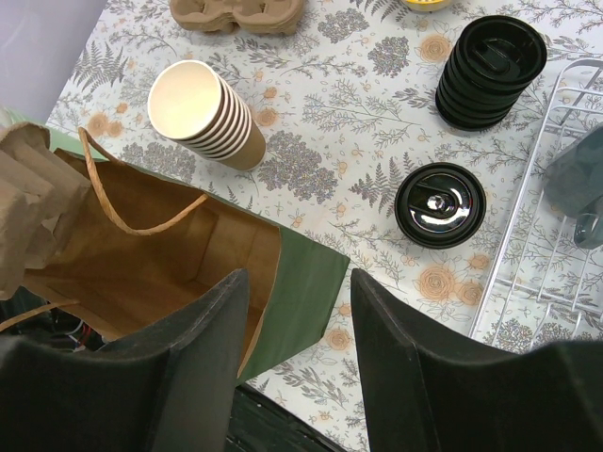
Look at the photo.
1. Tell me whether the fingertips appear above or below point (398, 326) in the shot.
Above.
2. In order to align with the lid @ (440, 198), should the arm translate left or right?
Right.
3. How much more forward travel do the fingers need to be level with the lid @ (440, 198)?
~18cm.
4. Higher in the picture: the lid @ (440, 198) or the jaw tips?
The lid @ (440, 198).
